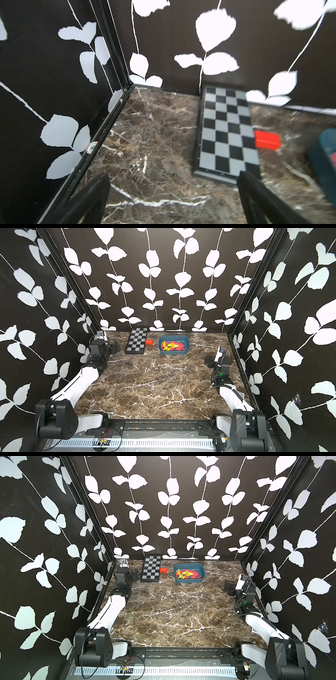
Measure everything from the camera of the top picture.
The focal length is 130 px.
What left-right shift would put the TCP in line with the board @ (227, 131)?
14.5 centimeters right.

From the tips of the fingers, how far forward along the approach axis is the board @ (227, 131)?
21.3 centimeters.

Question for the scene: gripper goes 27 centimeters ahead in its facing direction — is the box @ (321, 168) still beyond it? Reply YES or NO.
NO.

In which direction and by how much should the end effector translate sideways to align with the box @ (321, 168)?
32.1 centimeters right.

